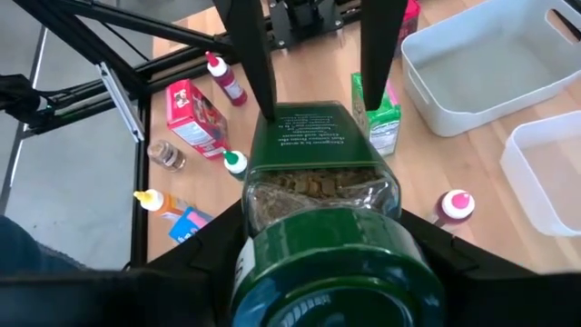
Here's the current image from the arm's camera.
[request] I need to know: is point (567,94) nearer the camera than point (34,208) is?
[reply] yes
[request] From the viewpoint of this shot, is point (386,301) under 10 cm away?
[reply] yes
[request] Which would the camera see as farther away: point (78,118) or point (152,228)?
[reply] point (78,118)
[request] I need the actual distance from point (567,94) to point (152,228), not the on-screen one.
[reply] roughly 65.0 cm
